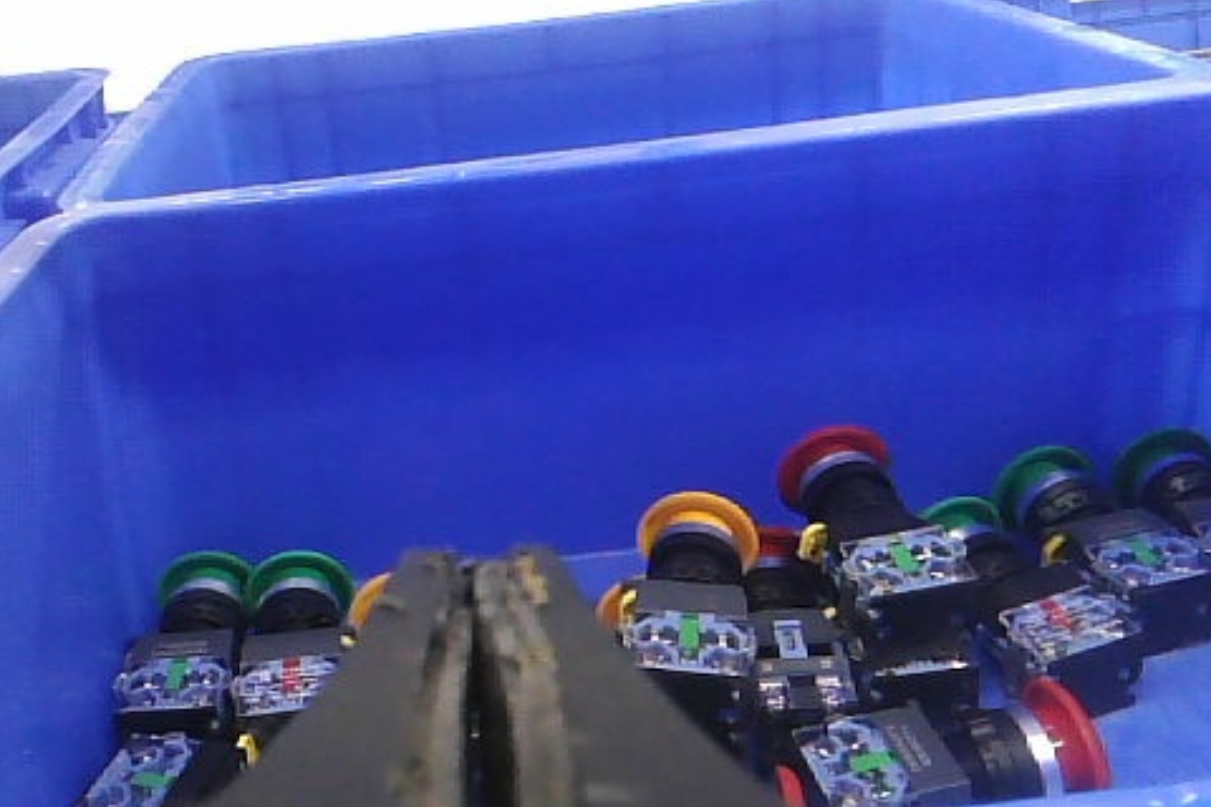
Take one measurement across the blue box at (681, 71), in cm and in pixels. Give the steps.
True size ≈ 42.4 cm
Opposite edges: (114, 135), (1072, 27)
Size in pixels = √((1072 − 114)² + (135 − 27)²) = 964 px
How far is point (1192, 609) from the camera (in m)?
0.395
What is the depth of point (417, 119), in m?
0.739
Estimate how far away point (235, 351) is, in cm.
43.7
